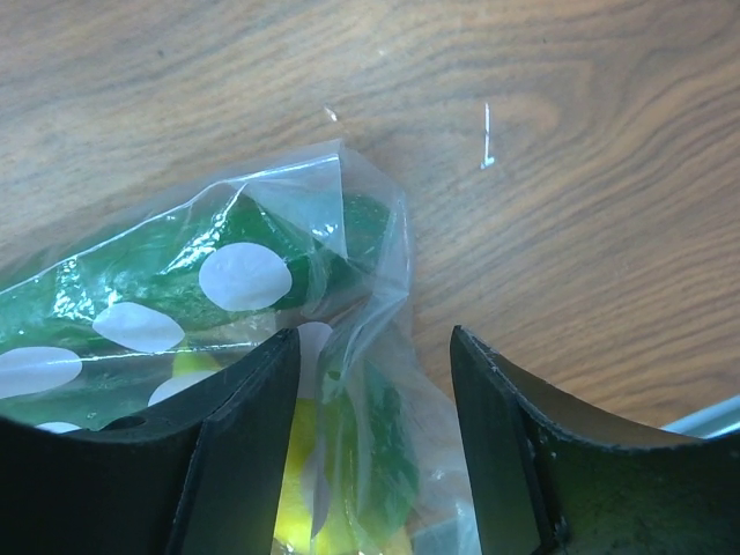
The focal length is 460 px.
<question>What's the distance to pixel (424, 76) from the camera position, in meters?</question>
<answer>0.169m</answer>
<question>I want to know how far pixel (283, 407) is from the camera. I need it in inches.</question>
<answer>5.0in</answer>
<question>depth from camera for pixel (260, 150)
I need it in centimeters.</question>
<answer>16.9cm</answer>
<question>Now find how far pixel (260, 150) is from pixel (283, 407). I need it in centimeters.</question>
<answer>9.6cm</answer>
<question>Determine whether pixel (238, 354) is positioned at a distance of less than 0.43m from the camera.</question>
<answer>yes</answer>
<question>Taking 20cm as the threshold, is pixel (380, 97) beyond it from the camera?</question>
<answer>no</answer>
